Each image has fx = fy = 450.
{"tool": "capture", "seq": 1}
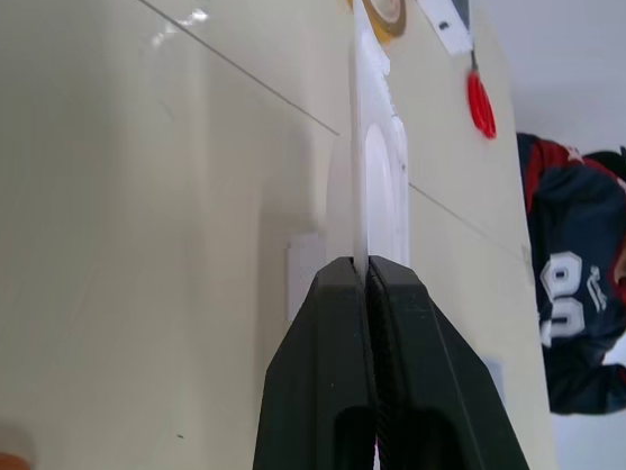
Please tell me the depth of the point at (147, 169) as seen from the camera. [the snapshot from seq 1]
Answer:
6.3 inches
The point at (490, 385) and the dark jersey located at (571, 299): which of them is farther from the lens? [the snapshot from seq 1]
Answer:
The dark jersey located at (571, 299)
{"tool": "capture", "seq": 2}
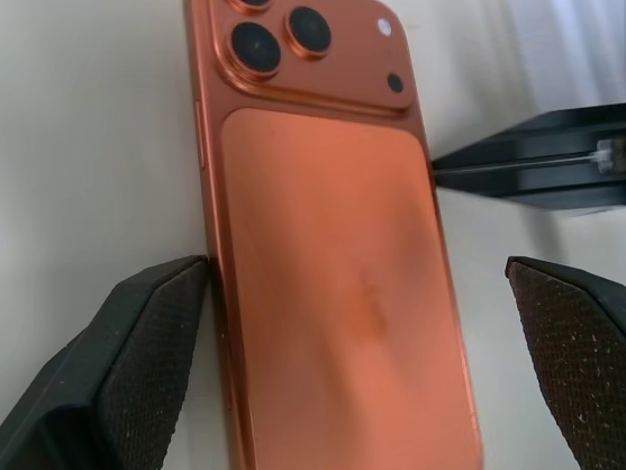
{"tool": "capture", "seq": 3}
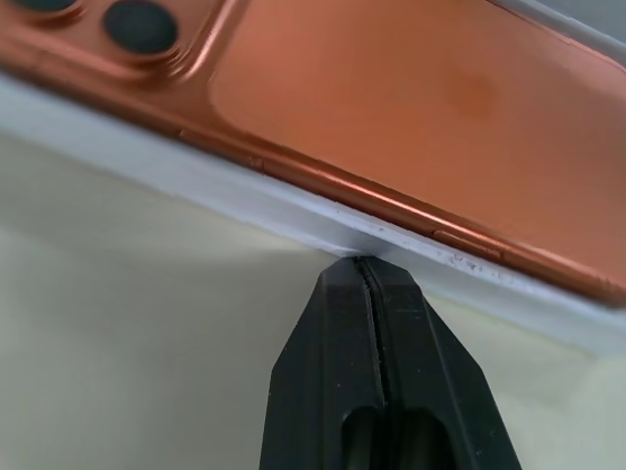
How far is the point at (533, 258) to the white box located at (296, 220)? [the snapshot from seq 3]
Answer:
1.9 inches
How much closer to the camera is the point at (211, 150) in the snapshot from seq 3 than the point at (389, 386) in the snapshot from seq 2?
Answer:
1.1 inches
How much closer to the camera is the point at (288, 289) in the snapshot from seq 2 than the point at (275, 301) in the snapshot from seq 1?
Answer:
4.1 inches
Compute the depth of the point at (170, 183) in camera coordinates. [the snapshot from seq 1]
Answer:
6.6 inches
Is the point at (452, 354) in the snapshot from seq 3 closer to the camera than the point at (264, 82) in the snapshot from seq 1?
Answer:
Yes
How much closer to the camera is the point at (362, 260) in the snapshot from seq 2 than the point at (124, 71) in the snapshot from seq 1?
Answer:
1.8 inches
